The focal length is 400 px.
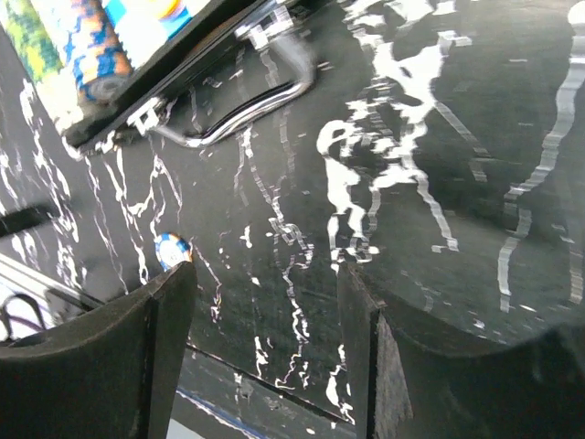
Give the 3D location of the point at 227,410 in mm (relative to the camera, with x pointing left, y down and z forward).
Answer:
(63, 183, 376)

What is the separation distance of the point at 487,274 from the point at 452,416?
0.156m

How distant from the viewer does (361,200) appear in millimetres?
217

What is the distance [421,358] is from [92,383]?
0.057 m

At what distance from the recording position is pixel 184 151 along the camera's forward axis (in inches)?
10.90

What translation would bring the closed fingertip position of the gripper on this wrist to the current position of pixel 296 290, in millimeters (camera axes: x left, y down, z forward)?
(-13, 29, 119)

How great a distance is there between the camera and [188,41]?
191 mm

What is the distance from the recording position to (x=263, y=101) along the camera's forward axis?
8.53 inches

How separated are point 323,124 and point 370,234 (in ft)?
0.215

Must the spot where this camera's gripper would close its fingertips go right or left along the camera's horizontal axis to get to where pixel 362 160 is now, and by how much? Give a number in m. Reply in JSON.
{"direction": "right", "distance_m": 0.047}

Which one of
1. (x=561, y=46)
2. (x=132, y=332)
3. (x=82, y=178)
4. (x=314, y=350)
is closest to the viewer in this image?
(x=132, y=332)

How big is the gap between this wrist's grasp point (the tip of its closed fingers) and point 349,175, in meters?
0.090

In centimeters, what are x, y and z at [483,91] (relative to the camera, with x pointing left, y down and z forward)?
(-8.1, -5.4, 16.9)

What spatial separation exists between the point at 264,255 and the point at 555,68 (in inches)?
7.40

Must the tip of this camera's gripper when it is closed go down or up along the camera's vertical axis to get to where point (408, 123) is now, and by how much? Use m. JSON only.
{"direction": "up", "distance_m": 0.065}

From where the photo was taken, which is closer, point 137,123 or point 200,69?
point 200,69

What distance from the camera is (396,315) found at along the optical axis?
9.0 centimetres

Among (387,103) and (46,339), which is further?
(387,103)

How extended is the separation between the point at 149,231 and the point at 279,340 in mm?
142

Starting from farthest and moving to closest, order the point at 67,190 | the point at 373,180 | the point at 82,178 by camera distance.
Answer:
1. the point at 67,190
2. the point at 82,178
3. the point at 373,180

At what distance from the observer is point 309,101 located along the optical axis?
0.213m

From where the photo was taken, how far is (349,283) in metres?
0.122

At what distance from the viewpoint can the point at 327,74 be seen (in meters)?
0.202

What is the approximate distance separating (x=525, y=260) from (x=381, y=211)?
0.232 ft

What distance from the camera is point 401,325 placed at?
0.084 m

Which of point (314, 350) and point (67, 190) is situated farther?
point (67, 190)

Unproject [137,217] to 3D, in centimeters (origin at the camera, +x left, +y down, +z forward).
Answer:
(13.2, -0.2, 33.5)
